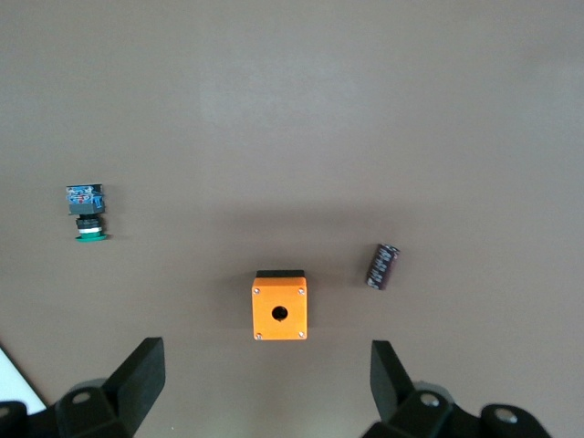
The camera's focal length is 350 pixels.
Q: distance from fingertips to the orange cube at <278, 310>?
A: 13.1 in
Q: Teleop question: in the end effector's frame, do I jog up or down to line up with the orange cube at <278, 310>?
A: down
